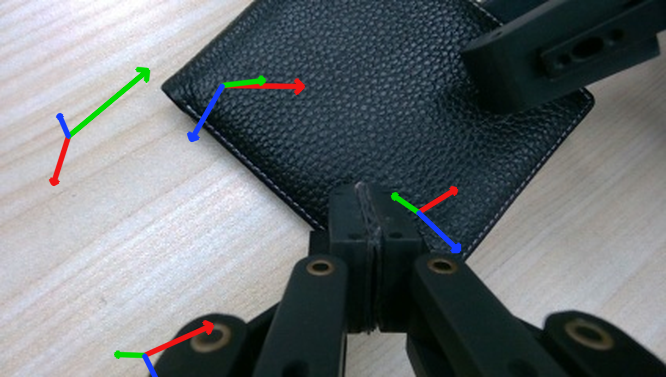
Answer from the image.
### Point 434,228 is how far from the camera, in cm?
About 10.9 cm.

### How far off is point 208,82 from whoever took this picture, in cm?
Its depth is about 11.5 cm.

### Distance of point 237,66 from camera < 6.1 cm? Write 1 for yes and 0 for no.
0

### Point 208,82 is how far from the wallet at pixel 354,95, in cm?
Roughly 5.0 cm.

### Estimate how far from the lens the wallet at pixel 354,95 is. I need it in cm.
12.1 cm, roughly.

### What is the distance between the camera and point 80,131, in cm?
12.1 cm, roughly.

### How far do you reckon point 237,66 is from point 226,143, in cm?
Roughly 2.7 cm in a straight line.

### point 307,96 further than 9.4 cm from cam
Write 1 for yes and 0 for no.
1

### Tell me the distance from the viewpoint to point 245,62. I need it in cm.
Its depth is about 11.8 cm.

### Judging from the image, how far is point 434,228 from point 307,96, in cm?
Estimated: 6.2 cm.

